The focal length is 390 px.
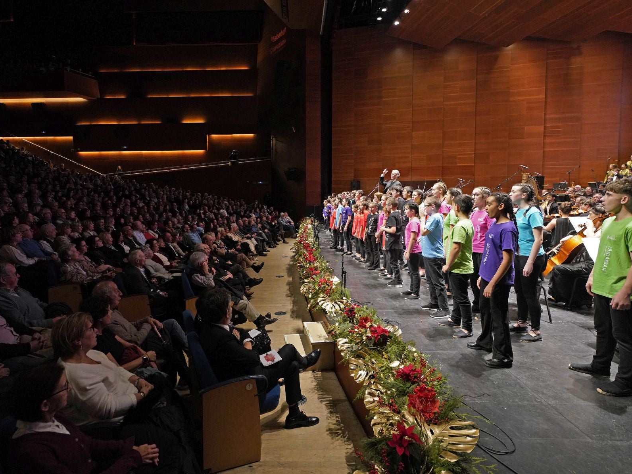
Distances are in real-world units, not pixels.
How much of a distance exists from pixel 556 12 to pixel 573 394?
1294 cm

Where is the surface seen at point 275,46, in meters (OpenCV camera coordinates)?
(-1.88, -8.81, 17.75)

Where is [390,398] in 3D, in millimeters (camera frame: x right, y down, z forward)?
(420, 906, 2189)

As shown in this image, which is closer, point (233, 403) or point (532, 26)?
point (233, 403)

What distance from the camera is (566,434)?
7.87 ft

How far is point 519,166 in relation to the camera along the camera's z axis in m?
14.9

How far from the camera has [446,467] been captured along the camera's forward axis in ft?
5.72

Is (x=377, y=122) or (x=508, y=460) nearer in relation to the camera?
(x=508, y=460)

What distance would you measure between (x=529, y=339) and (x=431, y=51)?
14.0 metres

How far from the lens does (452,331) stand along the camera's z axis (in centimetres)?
420

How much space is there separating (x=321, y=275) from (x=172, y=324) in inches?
80.7

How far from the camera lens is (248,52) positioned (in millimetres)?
19807

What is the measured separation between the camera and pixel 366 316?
10.5 feet

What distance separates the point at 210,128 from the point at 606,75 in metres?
16.6

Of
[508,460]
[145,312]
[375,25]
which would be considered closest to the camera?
[508,460]

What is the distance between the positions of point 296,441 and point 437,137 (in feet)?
48.6

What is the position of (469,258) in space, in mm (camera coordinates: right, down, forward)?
(1596, 228, 4092)

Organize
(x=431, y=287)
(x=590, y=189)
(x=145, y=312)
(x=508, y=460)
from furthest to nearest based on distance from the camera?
(x=590, y=189), (x=431, y=287), (x=145, y=312), (x=508, y=460)

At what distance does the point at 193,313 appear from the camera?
405cm

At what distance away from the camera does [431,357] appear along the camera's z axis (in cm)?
355

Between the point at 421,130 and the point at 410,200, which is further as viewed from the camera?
the point at 421,130

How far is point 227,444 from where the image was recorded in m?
2.24

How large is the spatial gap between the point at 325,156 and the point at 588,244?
520 inches
